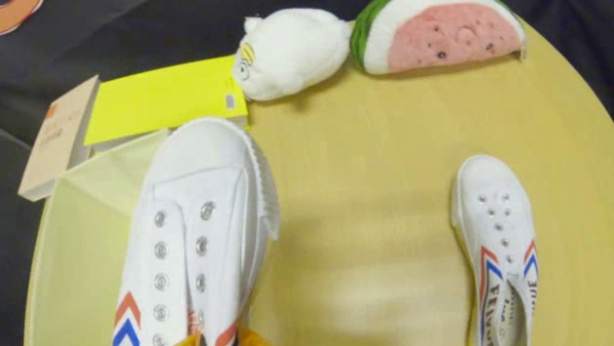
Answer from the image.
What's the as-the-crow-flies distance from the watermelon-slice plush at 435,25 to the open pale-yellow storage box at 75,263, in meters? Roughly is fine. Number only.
0.59

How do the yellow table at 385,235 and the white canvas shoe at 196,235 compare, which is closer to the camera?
white canvas shoe

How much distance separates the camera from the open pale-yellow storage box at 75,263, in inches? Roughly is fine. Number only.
11

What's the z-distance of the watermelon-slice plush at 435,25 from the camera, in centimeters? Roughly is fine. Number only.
36

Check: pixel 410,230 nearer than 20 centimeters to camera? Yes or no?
no

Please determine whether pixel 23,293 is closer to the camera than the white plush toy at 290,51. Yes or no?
no

